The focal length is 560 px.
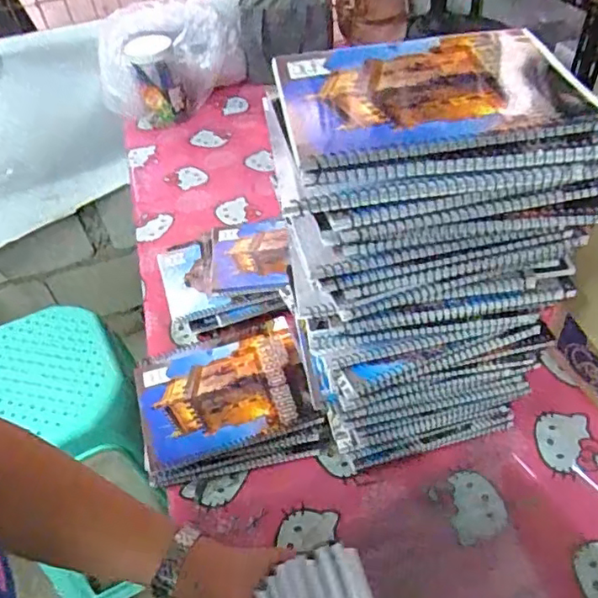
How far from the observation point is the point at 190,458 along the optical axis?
2.035 ft

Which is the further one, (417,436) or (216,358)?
(216,358)

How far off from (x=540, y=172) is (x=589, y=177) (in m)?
0.043

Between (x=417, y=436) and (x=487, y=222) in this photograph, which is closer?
(x=487, y=222)

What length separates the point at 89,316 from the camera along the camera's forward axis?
108.6 cm

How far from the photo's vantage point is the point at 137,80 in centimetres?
121.3

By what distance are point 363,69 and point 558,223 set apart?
0.605 feet

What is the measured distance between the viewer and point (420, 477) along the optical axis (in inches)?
24.32

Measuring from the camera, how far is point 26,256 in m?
1.559

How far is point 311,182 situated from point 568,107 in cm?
18.2

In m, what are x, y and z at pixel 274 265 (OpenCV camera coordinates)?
(-0.034, -0.046, 0.807)

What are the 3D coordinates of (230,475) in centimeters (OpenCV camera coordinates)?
(-7.9, 20.6, 64.1)

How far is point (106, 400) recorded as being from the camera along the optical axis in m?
0.936

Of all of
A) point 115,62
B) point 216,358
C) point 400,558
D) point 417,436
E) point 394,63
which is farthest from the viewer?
point 115,62

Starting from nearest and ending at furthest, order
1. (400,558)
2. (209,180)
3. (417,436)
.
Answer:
(400,558) < (417,436) < (209,180)

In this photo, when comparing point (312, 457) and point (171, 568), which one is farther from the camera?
point (312, 457)

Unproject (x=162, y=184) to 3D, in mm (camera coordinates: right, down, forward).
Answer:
(-258, -215, 1096)

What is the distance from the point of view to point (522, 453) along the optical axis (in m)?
0.619

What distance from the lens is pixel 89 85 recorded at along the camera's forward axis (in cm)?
131.5

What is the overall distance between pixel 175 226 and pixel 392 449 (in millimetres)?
581

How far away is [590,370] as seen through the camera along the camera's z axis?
2.077ft

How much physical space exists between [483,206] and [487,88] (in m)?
0.084

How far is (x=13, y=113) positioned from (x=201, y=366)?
101.0cm
